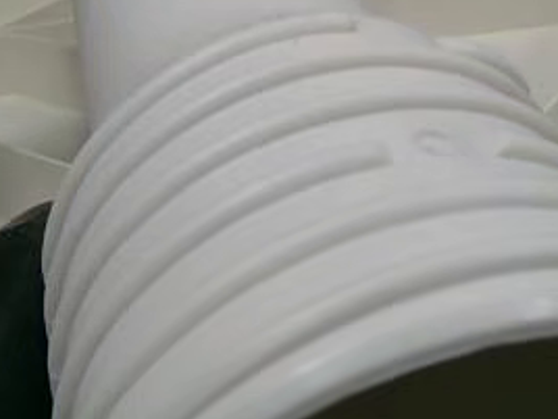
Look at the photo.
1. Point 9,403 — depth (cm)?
6.2 cm from the camera.
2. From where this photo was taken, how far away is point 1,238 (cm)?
7.5 cm from the camera.
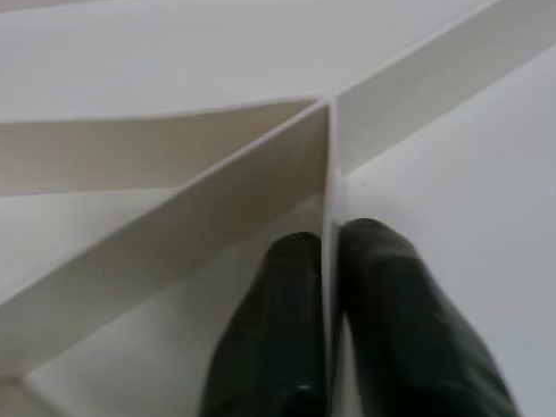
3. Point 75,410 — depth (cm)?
12.2 cm from the camera.
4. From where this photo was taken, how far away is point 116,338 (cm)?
12.0 cm from the camera.
